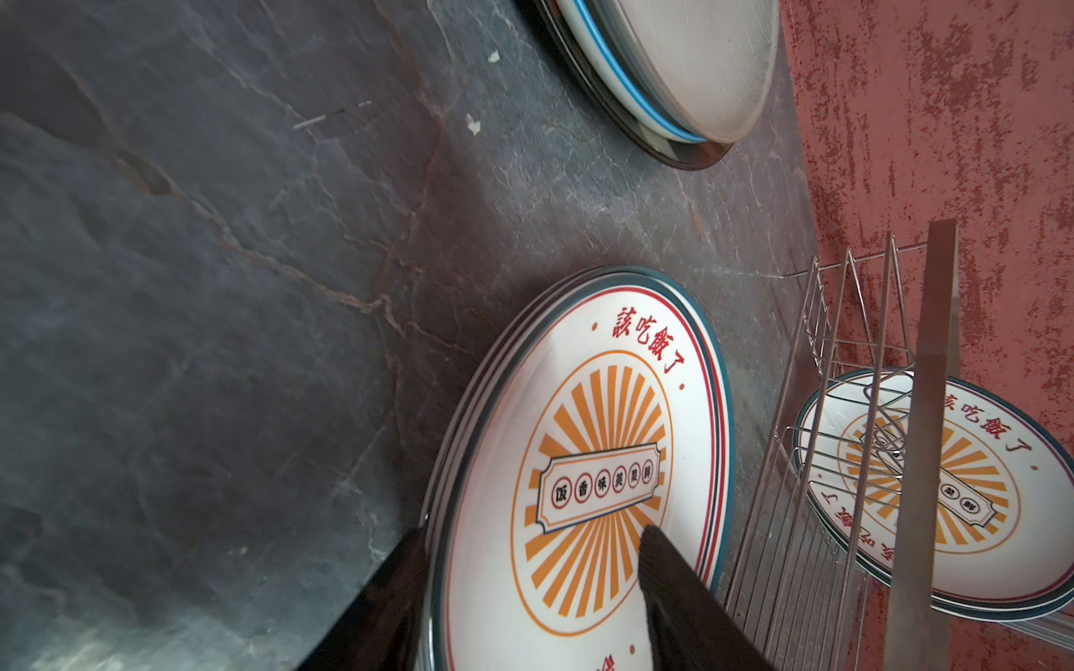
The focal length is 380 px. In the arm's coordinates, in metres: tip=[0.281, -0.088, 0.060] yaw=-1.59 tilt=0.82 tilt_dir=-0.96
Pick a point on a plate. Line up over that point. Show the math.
Plate: pixel (587, 436)
Where the gripper would land: (473, 514)
Error right in the image ≈ 0.062 m
Error up in the image ≈ 0.009 m
Image right, in the arm's axes = (cos(yaw), sin(yaw)) = (cos(-1.59), sin(-1.59)) = (-0.019, -1.000)
Image up, in the arm's axes = (-sin(yaw), cos(yaw)) = (1.000, -0.019)
Move = error right * image right + error up * image up = 0.062 * (-0.019, -1.000) + 0.009 * (1.000, -0.019) = (0.008, -0.062) m
New position = tip + move = (0.281, -0.088) + (0.008, -0.062) = (0.289, -0.150) m
Length of the move = sqrt(0.008^2 + (-0.062)^2) = 0.063 m
Lined up to begin with (within 0.02 m)? 0.063 >= 0.02, so no
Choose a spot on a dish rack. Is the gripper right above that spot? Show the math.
Dish rack: pixel (773, 579)
Where the gripper would land: (473, 514)
Error right in the image ≈ 0.359 m
Error up in the image ≈ -0.182 m
Image right, in the arm's axes = (cos(yaw), sin(yaw)) = (cos(-1.59), sin(-1.59)) = (-0.019, -1.000)
Image up, in the arm's axes = (-sin(yaw), cos(yaw)) = (1.000, -0.019)
Move = error right * image right + error up * image up = 0.359 * (-0.019, -1.000) + (-0.182) * (1.000, -0.019) = (-0.189, -0.356) m
New position = tip + move = (0.281, -0.088) + (-0.189, -0.356) = (0.092, -0.444) m
Length of the move = sqrt((-0.189)^2 + (-0.356)^2) = 0.403 m
Lined up (within 0.02 m)? 0.403 >= 0.02, so no
